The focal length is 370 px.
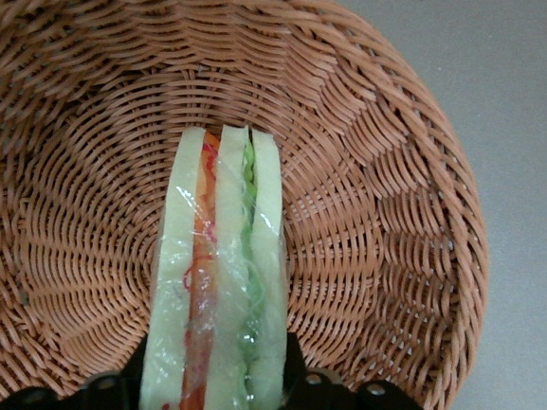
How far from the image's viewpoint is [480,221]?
16.4 centimetres

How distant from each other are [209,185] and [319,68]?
0.07 m

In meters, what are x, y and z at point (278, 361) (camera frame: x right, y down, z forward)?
(0.002, 0.057, 0.134)

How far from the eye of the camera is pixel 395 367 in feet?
0.63

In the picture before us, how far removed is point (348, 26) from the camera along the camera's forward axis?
14.6 cm

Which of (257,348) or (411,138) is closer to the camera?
(257,348)

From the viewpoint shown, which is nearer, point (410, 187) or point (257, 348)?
point (257, 348)

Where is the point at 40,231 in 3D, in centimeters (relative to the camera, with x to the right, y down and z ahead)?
(-13.3, 1.5, 20.7)

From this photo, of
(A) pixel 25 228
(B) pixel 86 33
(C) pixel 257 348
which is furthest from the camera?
(A) pixel 25 228

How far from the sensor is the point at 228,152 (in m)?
0.16

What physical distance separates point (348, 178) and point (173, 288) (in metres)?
0.11

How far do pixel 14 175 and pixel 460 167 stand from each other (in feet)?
0.73

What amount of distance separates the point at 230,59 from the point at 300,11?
44mm

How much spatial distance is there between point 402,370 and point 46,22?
9.21 inches

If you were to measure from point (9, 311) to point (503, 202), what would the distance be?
28.3 cm

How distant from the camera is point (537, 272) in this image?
0.700 ft

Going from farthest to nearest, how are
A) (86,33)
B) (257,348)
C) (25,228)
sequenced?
(25,228)
(86,33)
(257,348)

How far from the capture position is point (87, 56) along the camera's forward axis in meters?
0.17

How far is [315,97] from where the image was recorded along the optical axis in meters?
0.18

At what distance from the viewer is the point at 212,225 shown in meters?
0.14

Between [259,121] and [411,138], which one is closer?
[411,138]

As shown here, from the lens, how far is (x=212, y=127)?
7.77 inches

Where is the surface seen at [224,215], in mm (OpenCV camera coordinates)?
(-20, 4, 147)
